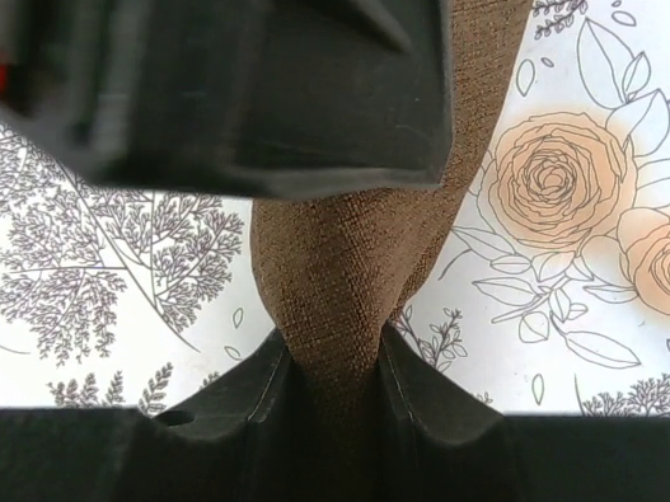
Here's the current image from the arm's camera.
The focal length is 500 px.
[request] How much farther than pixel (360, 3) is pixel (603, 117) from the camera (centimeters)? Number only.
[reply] 7.4
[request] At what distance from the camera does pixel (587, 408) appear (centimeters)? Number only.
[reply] 13.9
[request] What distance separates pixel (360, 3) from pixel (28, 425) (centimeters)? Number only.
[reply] 5.6
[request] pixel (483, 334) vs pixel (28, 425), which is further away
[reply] pixel (483, 334)
